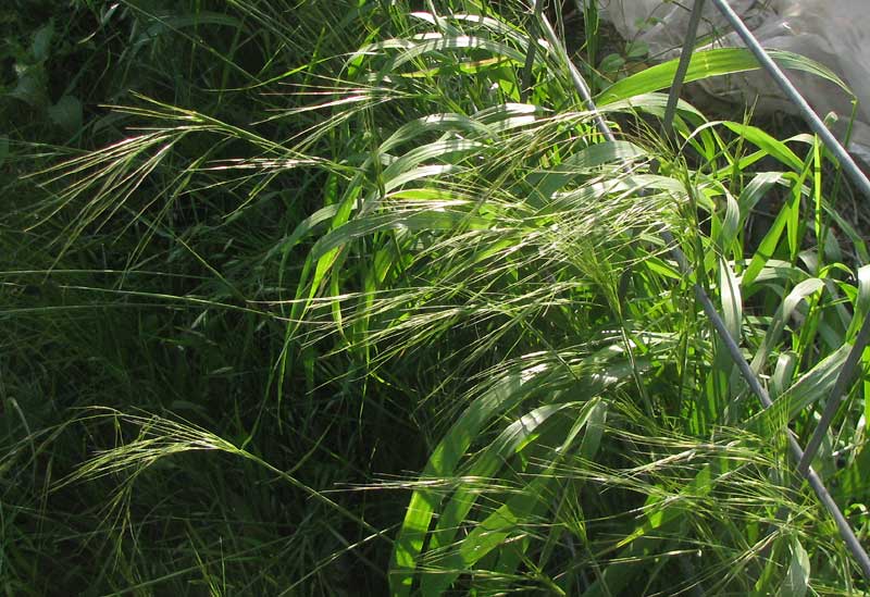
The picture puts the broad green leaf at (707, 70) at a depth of 135 cm.
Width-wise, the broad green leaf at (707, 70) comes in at 2 cm.
